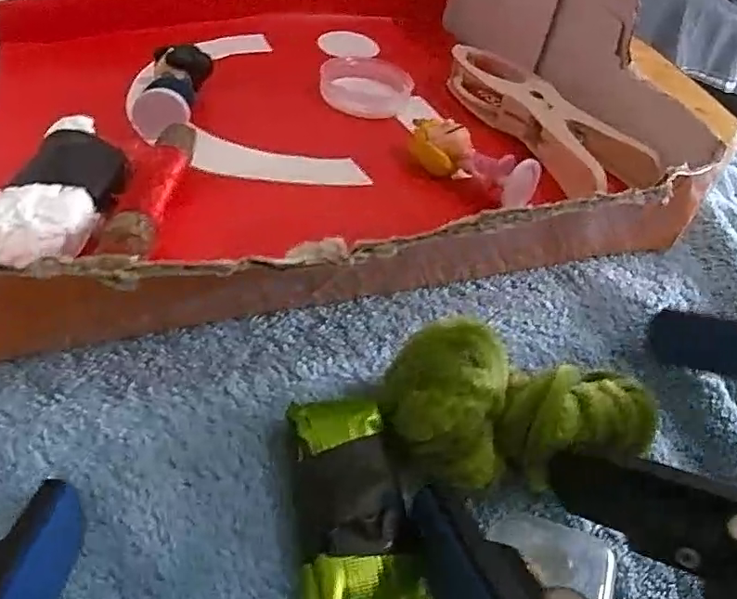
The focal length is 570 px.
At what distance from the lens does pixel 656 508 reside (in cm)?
9.9

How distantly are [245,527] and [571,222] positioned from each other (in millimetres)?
113

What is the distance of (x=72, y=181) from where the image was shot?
13.9cm

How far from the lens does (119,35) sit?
0.814ft

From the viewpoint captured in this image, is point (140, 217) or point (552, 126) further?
point (552, 126)

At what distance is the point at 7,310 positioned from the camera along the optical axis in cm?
10.1

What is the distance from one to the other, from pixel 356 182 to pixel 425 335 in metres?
0.083

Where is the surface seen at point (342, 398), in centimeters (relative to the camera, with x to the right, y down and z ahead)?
(-0.6, 2.4, 13.5)

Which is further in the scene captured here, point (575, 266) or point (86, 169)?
point (575, 266)

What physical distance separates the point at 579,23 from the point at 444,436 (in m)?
0.227

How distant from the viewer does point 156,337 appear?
0.138 meters

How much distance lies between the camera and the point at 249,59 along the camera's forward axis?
0.822ft

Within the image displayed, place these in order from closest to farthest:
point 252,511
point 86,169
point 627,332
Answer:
point 252,511, point 86,169, point 627,332

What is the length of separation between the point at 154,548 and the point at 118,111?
0.170 metres

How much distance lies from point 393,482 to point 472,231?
5.8 centimetres

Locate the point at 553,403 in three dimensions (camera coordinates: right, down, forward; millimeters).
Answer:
(43, 22, 123)

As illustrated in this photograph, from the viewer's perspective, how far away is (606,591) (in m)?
0.109

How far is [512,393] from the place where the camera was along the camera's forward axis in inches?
5.04

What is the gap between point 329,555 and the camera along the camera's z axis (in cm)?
10.4

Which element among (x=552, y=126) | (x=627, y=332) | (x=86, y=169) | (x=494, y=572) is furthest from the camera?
(x=552, y=126)

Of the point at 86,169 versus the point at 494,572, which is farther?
the point at 86,169

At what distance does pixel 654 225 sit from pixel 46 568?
211 mm

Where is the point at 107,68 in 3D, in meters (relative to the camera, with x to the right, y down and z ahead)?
(-0.113, -0.108, 0.225)
